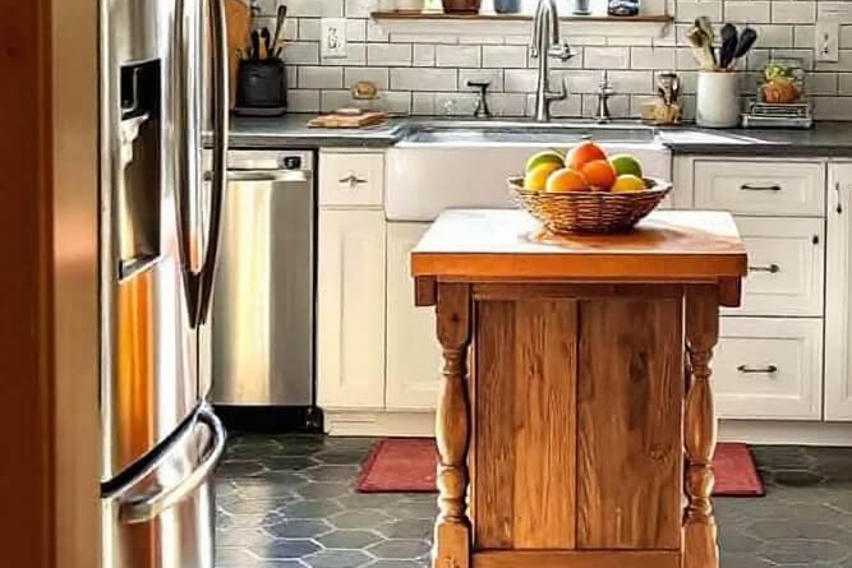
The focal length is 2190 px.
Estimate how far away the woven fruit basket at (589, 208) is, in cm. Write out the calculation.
Edge pixels: (514, 199), (666, 197)
Actual size ≈ 34.4 cm
Size in the image = √((666 − 514)² + (199 − 197)²) = 152 px
Distance from the camera = focal length × actual size ÷ size in the image = 2190 × 34.4 ÷ 152 = 495.6 cm
